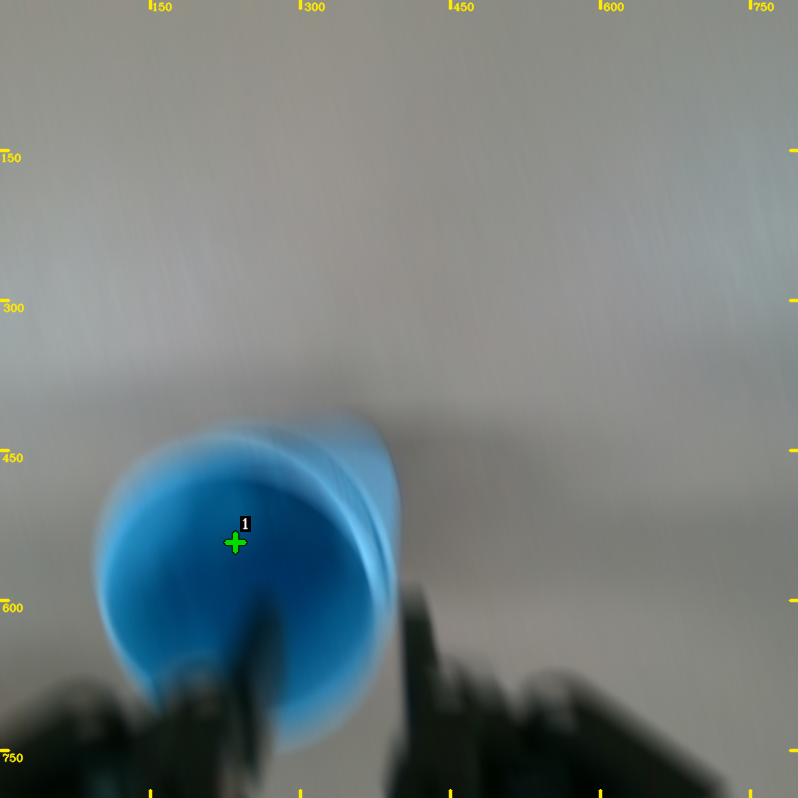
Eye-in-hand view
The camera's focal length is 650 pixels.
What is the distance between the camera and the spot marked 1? The photo places the spot marked 1 at a depth of 9.9 inches.
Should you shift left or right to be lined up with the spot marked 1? Measured against the claw, the spot marked 1 lies left.
